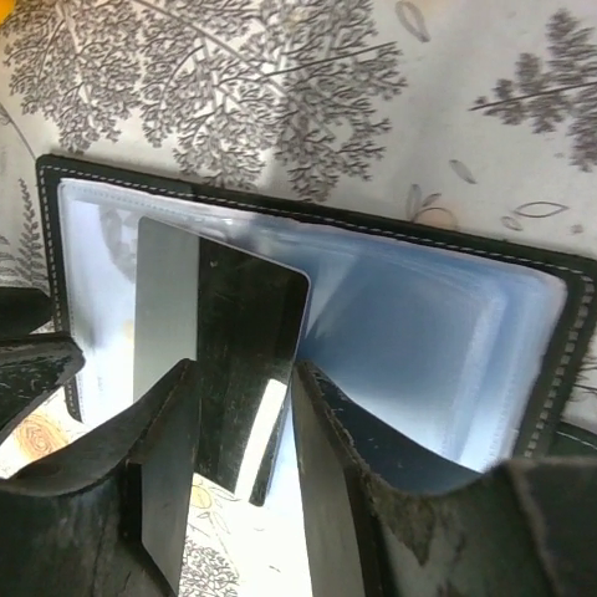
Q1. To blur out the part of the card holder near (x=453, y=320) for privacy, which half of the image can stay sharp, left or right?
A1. left

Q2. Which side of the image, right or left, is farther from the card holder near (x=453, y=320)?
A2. left

